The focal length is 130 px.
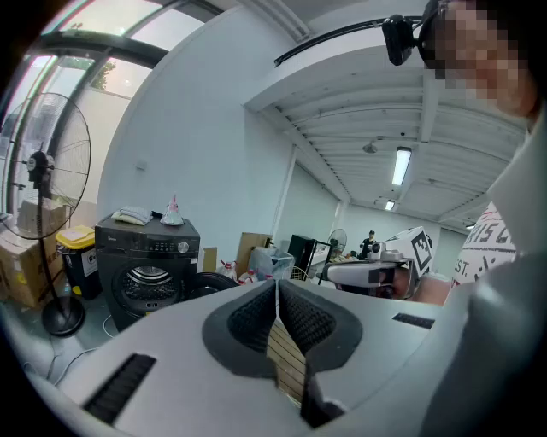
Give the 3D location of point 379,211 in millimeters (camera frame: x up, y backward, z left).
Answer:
(236, -4326, -4195)

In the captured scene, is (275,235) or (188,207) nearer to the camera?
(188,207)

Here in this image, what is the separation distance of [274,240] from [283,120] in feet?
6.740

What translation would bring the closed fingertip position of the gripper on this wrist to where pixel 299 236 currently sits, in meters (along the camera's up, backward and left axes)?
(-0.353, -2.496, -0.518)

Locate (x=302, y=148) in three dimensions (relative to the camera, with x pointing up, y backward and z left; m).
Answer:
(1.301, -2.226, -0.528)

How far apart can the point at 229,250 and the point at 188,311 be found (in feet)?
5.846

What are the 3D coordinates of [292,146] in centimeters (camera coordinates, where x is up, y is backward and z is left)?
(132.2, -221.4, -34.9)

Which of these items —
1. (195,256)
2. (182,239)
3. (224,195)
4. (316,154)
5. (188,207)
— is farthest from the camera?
(316,154)

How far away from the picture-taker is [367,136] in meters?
1.517

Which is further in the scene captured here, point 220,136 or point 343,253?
point 343,253

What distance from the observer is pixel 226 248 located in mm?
1652

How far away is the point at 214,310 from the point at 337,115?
214.7 cm

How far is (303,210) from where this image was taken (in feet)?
9.816

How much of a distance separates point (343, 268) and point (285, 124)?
2.282 metres

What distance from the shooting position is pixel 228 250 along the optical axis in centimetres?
168.5

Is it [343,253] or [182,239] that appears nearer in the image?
[182,239]

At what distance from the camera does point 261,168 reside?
71.83 inches

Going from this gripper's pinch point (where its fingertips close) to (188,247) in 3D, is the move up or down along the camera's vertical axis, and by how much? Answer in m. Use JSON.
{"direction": "down", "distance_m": 0.123}

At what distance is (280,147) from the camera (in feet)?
6.571

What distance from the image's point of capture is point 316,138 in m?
2.109

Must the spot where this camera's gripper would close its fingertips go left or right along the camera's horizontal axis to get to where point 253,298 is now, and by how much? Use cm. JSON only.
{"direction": "left", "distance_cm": 2.2}

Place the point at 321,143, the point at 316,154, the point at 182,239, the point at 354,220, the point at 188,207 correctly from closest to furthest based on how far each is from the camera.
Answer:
the point at 182,239 → the point at 188,207 → the point at 321,143 → the point at 316,154 → the point at 354,220

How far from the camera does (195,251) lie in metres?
0.693

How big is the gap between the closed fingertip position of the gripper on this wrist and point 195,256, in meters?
0.784

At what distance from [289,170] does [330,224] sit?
3194 mm

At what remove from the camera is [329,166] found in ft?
10.037

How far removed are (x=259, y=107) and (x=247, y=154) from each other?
2.126ft
